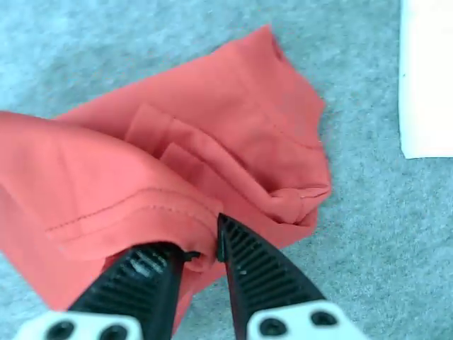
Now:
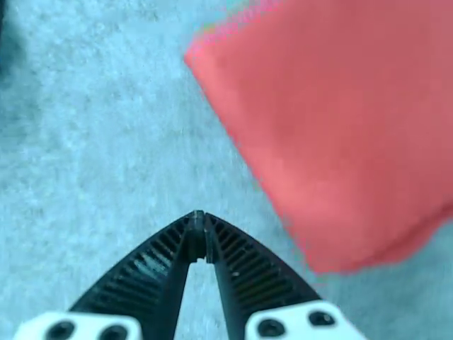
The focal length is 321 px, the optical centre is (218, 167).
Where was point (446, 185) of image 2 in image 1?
hidden
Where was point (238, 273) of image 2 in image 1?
on the gripper
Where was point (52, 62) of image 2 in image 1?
out of view
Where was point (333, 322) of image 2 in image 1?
on the gripper
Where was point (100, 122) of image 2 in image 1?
out of view
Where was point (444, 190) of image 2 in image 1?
hidden
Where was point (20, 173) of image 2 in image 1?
out of view
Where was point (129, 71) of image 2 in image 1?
out of view
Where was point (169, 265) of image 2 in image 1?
on the gripper
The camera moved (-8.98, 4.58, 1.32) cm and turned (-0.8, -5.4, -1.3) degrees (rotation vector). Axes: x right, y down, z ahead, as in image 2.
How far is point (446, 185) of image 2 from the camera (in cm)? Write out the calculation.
In image 1: hidden, so can't triangulate
Depth by eye ≈ 18.7 cm
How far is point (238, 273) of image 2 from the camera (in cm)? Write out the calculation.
In image 1: it moves with the camera, so can't triangulate
Depth by eye ≈ 9.4 cm
